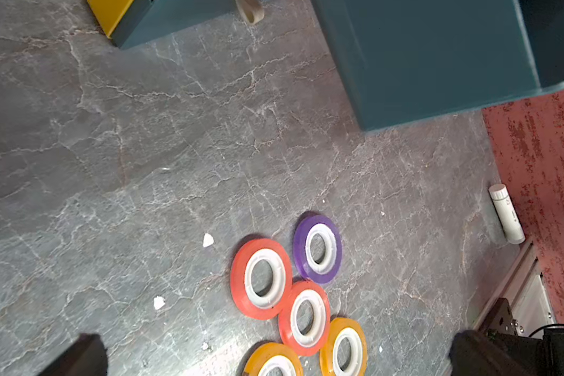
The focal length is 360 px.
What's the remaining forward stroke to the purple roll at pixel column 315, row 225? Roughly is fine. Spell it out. Nineteen centimetres.
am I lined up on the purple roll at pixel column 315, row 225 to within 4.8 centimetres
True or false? False.
